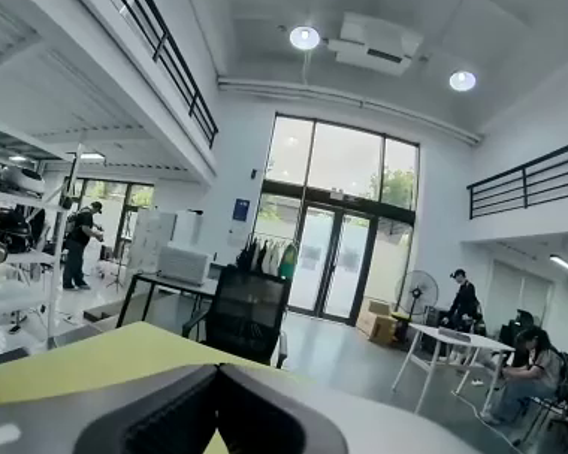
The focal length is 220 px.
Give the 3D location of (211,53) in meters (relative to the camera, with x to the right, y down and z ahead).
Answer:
(-1.212, -3.504, 3.830)

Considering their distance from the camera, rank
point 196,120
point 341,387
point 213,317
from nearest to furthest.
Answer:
point 213,317
point 341,387
point 196,120

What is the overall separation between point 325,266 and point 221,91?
15.011ft

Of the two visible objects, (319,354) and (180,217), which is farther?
(180,217)

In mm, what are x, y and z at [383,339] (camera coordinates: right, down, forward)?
(1875, 1947, 3810)

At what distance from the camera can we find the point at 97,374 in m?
0.340

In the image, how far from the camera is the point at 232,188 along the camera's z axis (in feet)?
15.170

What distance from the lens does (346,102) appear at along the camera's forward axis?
463.1 cm

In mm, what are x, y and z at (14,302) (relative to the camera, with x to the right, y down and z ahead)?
(-1867, 492, 816)

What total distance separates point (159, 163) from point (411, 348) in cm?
525.4

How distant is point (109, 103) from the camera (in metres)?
2.151

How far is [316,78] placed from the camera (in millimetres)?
4708

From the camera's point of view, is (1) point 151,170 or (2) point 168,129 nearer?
(2) point 168,129

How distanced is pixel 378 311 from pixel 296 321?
1.606 metres

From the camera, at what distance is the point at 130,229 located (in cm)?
457.6

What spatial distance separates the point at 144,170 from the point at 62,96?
279.1cm

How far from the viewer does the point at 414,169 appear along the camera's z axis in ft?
16.845

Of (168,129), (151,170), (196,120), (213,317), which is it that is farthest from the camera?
(151,170)

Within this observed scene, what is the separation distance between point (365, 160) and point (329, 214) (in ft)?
4.863

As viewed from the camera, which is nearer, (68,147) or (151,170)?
(68,147)

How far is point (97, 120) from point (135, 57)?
1712 millimetres

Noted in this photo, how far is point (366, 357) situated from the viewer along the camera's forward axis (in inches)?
117.20

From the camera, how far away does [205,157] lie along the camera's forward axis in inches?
148.74
